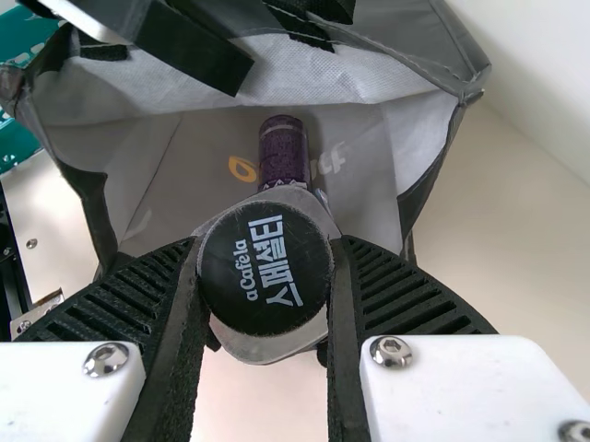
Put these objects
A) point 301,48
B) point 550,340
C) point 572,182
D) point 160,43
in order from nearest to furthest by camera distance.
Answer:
point 160,43 → point 301,48 → point 550,340 → point 572,182

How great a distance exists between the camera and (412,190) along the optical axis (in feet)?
0.61

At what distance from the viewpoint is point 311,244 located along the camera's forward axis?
98 mm

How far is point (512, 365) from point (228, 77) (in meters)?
0.17

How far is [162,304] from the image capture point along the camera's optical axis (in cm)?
8.5

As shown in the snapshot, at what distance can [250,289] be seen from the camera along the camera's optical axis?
0.10 m

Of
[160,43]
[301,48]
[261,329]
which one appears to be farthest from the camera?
[301,48]

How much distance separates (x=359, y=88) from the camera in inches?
7.67

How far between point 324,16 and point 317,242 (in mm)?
135

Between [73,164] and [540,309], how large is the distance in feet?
1.31

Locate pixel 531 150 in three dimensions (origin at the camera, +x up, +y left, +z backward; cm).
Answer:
(7.8, -26.4, -40.2)

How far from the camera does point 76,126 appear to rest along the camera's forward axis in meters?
0.22

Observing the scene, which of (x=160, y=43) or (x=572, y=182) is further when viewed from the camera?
(x=572, y=182)

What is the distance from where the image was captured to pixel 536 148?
1.318ft

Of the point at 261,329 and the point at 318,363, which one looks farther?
the point at 318,363

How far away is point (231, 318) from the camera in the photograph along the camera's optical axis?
99 millimetres

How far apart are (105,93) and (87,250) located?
305 millimetres

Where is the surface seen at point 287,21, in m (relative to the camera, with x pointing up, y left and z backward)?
(0.098, 0.004, -0.178)

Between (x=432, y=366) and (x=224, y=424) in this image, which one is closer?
(x=432, y=366)

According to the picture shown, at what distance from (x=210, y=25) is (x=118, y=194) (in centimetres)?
12.6

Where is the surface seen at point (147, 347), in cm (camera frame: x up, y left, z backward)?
(-2.5, 2.9, -7.1)

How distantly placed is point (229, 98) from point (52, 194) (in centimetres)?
42.4

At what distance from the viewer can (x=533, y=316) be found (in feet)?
1.11
